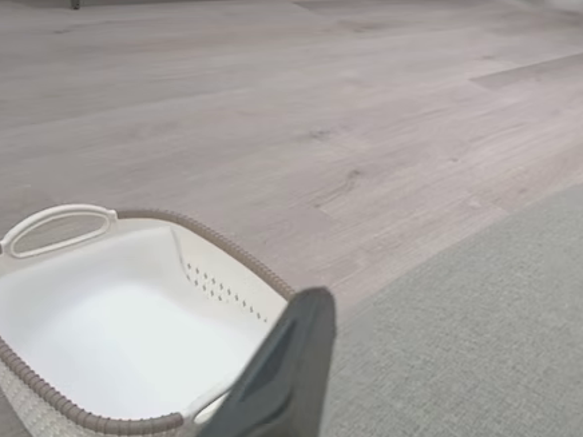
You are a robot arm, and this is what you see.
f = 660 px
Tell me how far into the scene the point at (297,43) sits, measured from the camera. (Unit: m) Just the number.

1.95

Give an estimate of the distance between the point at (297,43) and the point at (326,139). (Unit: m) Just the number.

0.64

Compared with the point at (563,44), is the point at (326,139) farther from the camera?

no

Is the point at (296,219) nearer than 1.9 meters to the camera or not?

yes

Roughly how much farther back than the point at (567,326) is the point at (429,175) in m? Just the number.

1.00

